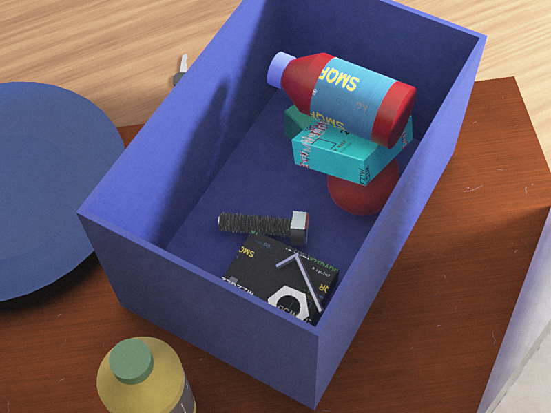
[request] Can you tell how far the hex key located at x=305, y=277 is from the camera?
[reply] 692 mm
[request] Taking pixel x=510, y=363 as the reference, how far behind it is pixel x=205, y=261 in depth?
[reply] 181 mm
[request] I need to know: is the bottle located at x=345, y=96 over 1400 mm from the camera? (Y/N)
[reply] N
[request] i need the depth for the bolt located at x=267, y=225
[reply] 737 mm
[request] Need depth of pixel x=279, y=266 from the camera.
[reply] 706 mm
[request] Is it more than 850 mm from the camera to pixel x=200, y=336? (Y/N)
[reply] N
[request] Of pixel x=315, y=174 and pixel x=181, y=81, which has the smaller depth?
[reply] pixel x=181, y=81
